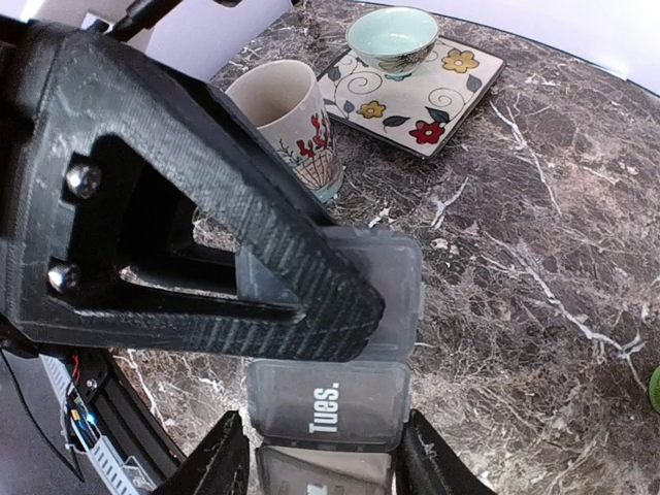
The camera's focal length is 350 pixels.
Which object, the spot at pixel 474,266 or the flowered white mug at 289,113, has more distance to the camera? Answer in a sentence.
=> Between the spot at pixel 474,266 and the flowered white mug at 289,113, the one lying at greater depth is the spot at pixel 474,266.
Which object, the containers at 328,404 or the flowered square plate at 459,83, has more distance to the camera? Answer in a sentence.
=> Between the containers at 328,404 and the flowered square plate at 459,83, the one lying at greater depth is the flowered square plate.
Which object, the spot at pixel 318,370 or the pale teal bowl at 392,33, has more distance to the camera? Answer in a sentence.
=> Between the spot at pixel 318,370 and the pale teal bowl at 392,33, the one lying at greater depth is the pale teal bowl at 392,33.
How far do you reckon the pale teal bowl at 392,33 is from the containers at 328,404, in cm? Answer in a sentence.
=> The estimated distance from the containers at 328,404 to the pale teal bowl at 392,33 is 47.4 cm.
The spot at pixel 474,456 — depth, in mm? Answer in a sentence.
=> The camera is separated from the spot at pixel 474,456 by 240 mm.
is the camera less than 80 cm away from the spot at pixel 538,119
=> Yes.
